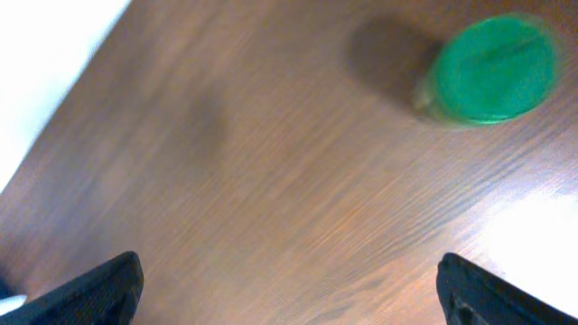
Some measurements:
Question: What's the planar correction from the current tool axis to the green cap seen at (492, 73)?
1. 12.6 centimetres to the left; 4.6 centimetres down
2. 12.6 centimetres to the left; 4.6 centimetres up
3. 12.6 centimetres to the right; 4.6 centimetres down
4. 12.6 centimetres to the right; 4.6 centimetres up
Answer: 4.

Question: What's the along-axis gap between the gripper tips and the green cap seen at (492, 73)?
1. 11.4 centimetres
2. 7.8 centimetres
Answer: 1.

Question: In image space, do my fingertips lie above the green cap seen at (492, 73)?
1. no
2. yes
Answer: 1.

